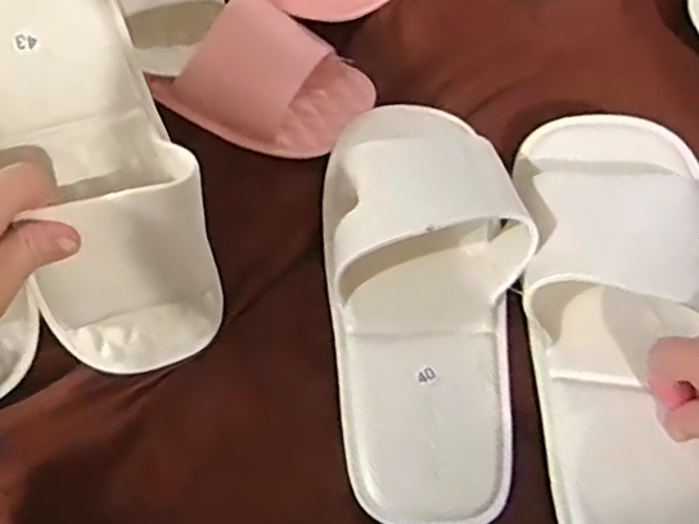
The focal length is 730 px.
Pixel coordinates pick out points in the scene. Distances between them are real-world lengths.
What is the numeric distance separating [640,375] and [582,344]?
0.03m

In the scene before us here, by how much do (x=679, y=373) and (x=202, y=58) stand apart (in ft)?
1.12

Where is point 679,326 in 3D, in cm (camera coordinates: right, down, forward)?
(18.7, 3.7, 44.8)

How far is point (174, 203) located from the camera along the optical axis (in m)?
0.36

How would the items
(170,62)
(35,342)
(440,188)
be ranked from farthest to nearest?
(170,62), (440,188), (35,342)

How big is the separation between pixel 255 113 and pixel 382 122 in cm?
8.6

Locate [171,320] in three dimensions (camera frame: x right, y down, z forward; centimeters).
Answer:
(-10.3, 3.4, 41.5)

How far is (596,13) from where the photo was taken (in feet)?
2.01

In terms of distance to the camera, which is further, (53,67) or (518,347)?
(518,347)

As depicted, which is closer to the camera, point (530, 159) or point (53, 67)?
point (53, 67)

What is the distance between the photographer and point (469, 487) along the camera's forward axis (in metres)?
0.40

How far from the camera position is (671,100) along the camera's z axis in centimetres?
56.3

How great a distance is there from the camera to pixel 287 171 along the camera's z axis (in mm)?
492

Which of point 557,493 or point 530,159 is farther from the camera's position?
point 530,159

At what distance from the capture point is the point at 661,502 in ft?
1.35

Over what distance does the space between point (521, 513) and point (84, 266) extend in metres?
0.27

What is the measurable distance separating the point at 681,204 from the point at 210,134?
0.30m

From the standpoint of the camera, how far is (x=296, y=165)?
493 mm

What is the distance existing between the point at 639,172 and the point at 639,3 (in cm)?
21.3

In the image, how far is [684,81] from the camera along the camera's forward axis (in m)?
0.57

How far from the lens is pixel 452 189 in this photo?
43.3cm

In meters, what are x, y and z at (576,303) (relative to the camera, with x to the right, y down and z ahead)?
(0.132, 0.025, 0.454)

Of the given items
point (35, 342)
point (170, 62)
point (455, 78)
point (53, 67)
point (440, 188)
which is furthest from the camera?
point (455, 78)
